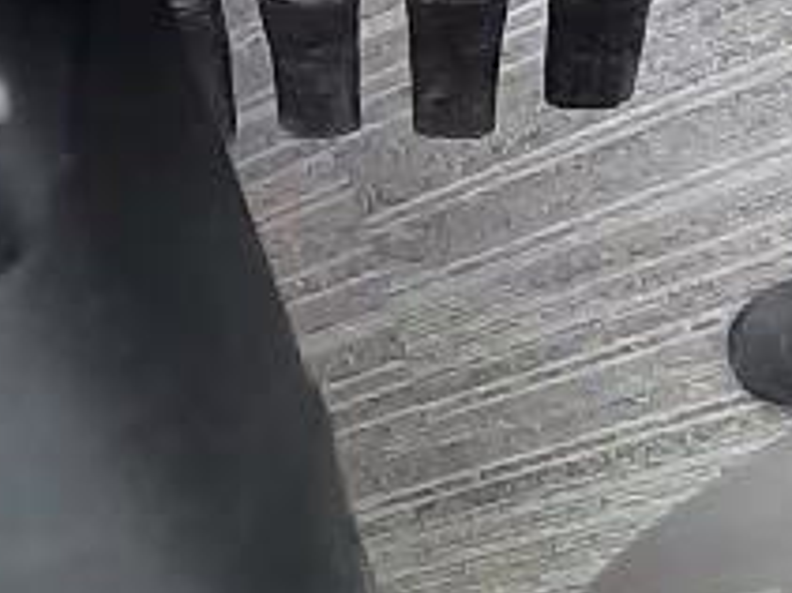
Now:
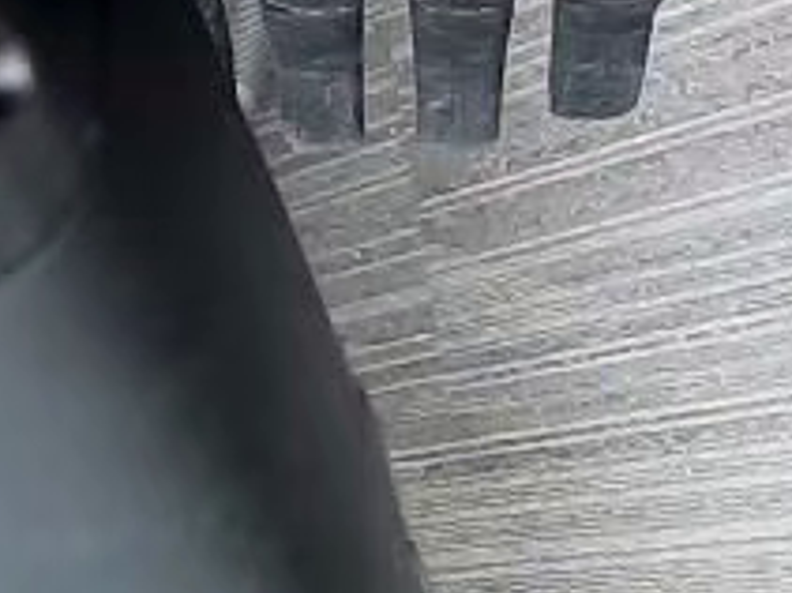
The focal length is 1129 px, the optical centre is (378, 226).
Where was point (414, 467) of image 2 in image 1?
[402, 510]
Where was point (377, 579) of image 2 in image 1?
on the gripper
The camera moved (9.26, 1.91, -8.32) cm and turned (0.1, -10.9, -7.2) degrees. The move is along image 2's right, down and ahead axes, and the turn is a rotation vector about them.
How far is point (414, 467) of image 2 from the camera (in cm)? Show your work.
Same point in image 1: (402, 510)
Lens distortion: small
Without the rotation = (402, 510) rotated by (-0.1, 10.9, 7.2) degrees = (583, 532)
Parallax in x = 583 - 414 = 169 px
Pixels from centre = 583 - 378 = 205 px
Depth = (focal length * move right - pixels from centre * move ahead) / parallax = (1129 * 9.26 - 205 * (-8.32)) / 169 = (10454.54 - (-1705.6)) / 169 = 12160.14 / 169 = 72.0 cm
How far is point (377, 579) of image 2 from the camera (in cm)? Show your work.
Same point in image 1: it moves with the camera, so can't triangulate
Depth by eye: about 7.0 cm
